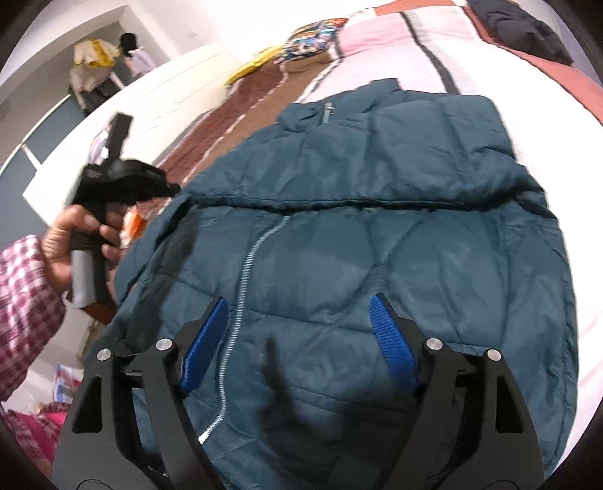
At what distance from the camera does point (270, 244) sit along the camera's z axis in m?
0.212

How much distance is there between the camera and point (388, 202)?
0.177 meters

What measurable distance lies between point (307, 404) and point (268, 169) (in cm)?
24.4

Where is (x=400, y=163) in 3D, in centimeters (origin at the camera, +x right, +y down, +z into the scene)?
(8.7, -6.9, 17.8)

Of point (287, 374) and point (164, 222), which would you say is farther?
point (164, 222)

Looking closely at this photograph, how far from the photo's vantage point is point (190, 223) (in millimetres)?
325

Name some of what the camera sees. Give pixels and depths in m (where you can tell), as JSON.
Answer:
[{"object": "dark teal puffer jacket", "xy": [376, 245], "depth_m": 0.161}, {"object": "black garment", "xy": [520, 27]}, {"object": "checked sleeve", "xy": [23, 301]}, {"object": "colourful pillow", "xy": [313, 34]}]

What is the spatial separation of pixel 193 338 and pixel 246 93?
124.8 cm

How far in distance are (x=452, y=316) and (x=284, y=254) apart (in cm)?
13.9

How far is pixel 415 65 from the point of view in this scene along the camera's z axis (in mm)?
395

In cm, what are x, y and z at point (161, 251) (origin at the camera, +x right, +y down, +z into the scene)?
(-23.0, 1.7, 32.8)

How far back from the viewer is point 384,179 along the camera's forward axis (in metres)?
0.184

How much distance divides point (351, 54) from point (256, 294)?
3.531ft

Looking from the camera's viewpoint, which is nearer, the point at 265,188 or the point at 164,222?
the point at 265,188

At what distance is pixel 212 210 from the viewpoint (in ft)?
1.029

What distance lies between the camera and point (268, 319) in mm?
167

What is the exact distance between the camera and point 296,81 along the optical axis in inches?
30.87

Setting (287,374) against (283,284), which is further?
(283,284)
